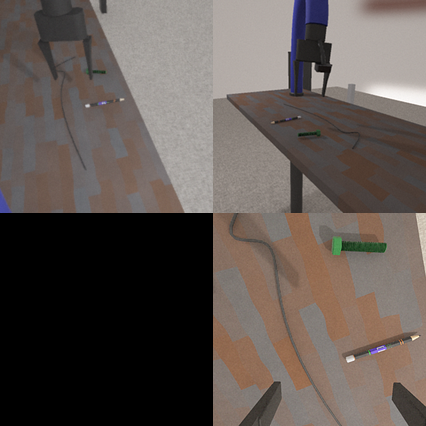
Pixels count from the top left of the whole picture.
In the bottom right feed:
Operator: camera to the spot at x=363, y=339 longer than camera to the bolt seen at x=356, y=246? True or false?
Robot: true
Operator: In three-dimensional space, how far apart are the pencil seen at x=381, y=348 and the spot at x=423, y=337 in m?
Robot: about 0.076 metres
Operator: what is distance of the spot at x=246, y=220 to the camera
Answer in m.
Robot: about 0.165 metres
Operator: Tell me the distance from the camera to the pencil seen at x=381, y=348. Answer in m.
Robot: about 0.197 metres
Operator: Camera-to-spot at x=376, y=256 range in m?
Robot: about 0.174 metres
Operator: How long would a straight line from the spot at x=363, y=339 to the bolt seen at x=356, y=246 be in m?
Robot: about 0.135 metres
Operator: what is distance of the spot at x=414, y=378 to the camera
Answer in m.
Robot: about 0.219 metres
